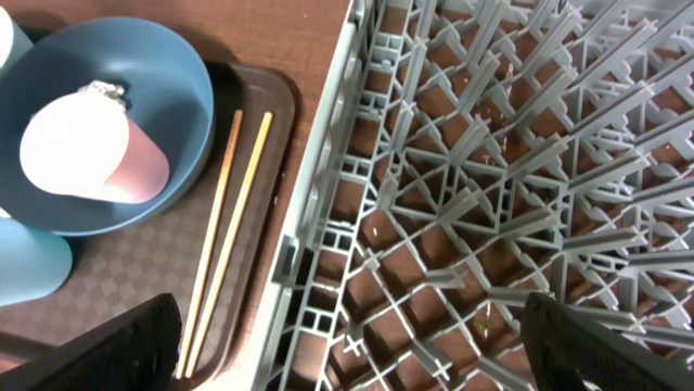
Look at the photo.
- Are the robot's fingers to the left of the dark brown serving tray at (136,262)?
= nope
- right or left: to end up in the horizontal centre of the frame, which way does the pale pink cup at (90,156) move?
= right
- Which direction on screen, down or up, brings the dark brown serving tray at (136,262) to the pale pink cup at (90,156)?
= up
